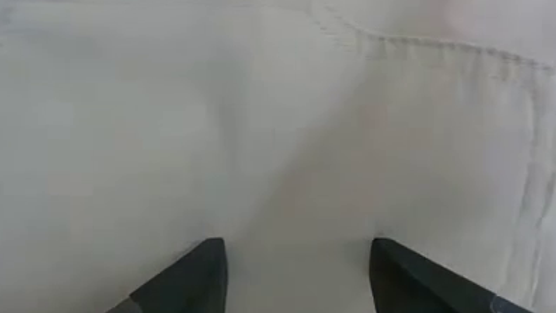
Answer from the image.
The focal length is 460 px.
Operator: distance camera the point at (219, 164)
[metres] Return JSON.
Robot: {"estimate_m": 0.116}
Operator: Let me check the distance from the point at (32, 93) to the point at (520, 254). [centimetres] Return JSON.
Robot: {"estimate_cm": 13.0}
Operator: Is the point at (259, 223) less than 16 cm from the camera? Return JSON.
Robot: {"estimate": true}
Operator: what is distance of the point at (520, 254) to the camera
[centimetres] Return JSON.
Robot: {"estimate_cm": 11.5}
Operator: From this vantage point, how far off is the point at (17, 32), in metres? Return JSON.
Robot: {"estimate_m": 0.111}
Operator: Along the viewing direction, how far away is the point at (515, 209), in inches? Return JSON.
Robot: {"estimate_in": 4.6}
